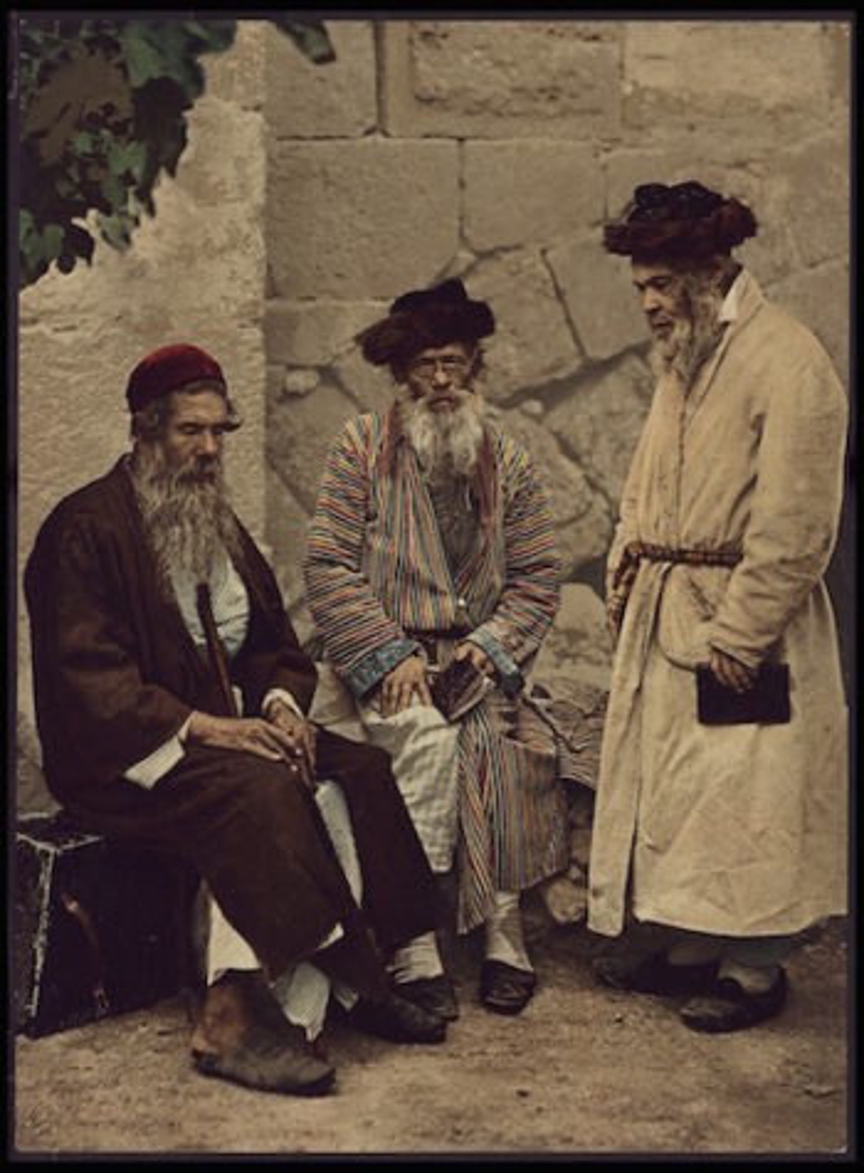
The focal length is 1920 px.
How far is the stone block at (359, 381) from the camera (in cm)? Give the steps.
Edge pixels: (342, 351), (384, 407)
Physical size ≈ 25.3 cm
Apparent size = √((384 - 342)² + (407 - 351)²) = 70 px
Depth = focal length × physical size / apparent size = 1920 × 25.3 / 70 = 693.9 cm
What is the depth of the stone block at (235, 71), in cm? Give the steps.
Edge pixels: (241, 21), (241, 109)
Physical size ≈ 28.6 cm
Apparent size = 109 - 21 = 88 px
Depth = focal length × physical size / apparent size = 1920 × 28.6 / 88 = 624.0 cm
